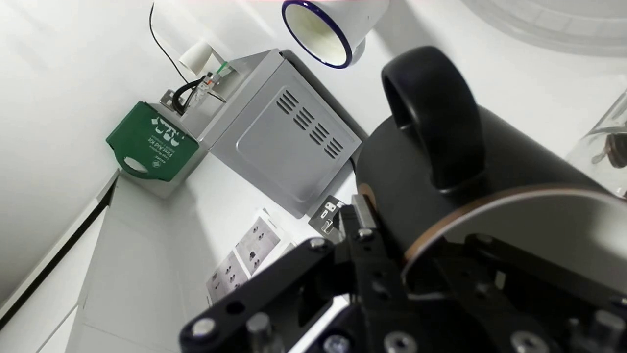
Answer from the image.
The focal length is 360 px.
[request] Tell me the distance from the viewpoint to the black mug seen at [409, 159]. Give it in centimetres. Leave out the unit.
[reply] 14
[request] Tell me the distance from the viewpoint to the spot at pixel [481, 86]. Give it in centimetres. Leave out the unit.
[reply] 38
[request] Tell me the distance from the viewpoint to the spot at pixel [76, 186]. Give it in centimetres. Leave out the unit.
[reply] 130
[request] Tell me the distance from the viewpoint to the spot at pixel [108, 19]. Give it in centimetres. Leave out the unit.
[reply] 125
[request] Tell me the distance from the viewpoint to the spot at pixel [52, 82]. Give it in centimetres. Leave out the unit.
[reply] 121
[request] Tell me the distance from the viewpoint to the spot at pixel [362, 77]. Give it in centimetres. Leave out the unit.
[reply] 54
